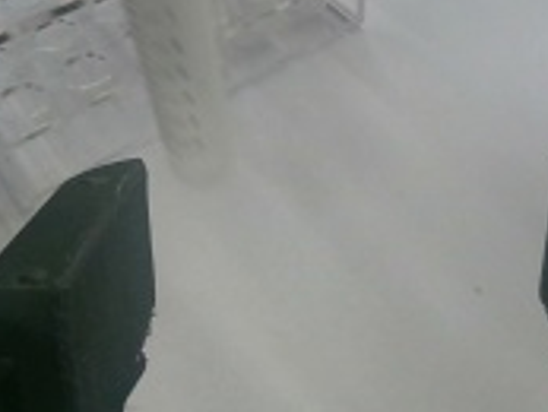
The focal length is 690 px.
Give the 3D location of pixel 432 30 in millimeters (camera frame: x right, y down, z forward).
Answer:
(65, -72, 282)

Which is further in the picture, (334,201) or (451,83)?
(451,83)

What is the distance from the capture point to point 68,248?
0.265ft

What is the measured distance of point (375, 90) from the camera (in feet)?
0.866

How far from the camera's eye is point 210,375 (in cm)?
20.1

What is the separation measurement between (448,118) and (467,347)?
0.091 meters

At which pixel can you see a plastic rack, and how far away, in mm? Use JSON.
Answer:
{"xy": [23, 11], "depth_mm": 202}

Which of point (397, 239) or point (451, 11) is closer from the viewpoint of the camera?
point (397, 239)

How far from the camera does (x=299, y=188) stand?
0.784ft

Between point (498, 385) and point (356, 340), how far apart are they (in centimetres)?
4.3

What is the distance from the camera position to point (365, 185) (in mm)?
238

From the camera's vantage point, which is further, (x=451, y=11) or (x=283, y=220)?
(x=451, y=11)

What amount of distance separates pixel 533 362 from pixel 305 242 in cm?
7.9

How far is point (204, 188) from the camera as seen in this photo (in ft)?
0.793

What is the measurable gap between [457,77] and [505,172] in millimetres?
48

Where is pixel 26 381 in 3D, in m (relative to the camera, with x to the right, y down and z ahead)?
(-0.027, 0.019, 0.076)

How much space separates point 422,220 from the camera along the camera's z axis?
22.8 centimetres

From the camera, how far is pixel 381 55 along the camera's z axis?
10.84 inches
